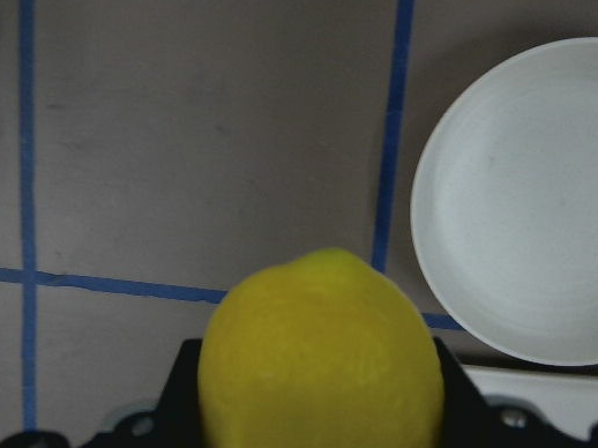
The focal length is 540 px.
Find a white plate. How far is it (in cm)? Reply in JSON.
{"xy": [524, 208], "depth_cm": 33.9}
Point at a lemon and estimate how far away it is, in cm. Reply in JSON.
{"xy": [319, 356], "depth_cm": 12.3}
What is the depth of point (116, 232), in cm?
36.4
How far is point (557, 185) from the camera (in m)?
0.335
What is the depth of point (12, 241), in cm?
37.0
